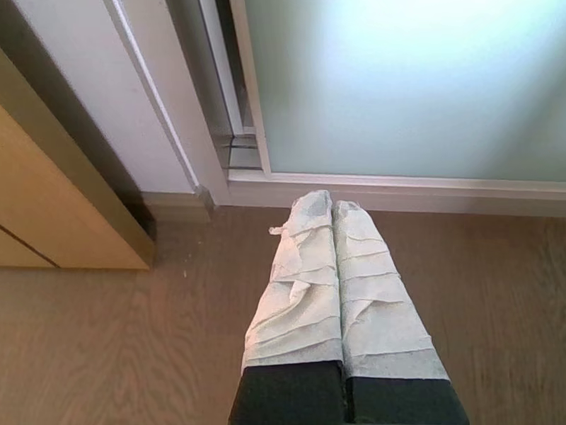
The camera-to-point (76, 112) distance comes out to 23 inches.
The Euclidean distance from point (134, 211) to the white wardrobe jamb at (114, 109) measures 10 inches.
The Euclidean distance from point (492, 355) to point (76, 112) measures 26 inches.
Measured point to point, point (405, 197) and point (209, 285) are 14 inches apart.
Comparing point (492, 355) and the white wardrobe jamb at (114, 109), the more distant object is point (492, 355).
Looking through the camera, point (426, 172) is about 29 inches away.
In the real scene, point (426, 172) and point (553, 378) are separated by 14 inches, point to point.
